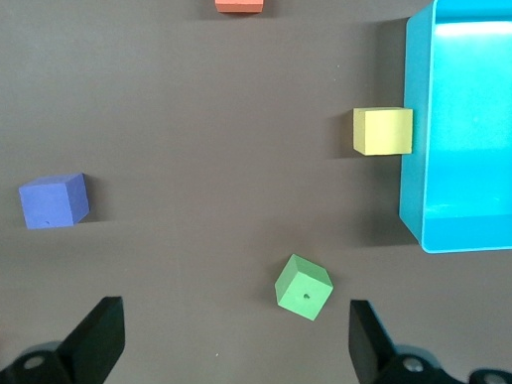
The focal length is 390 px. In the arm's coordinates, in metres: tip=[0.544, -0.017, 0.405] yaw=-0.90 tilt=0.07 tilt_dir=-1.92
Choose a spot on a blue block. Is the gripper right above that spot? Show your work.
Blue block: pixel (55, 201)
Spot straight below the gripper: (244, 159)
Error right in the image ≈ -0.251 m
Error up in the image ≈ -0.043 m
Image right, in the arm's axes = (cos(yaw), sin(yaw)) = (cos(-0.90), sin(-0.90)) = (0.622, -0.783)
Image up, in the arm's axes = (-sin(yaw), cos(yaw)) = (0.783, 0.622)
Move = error right × image right + error up × image up = -0.251 × (0.622, -0.783) + (-0.043) × (0.783, 0.622) = (-0.190, 0.170) m
Goal = tip + move = (0.544, -0.017) + (-0.190, 0.170) = (0.354, 0.153) m
Length of the move = √((-0.190)² + 0.170²) = 0.255 m
Lined up (within 0.02 m)? 0.255 ≥ 0.02, so no
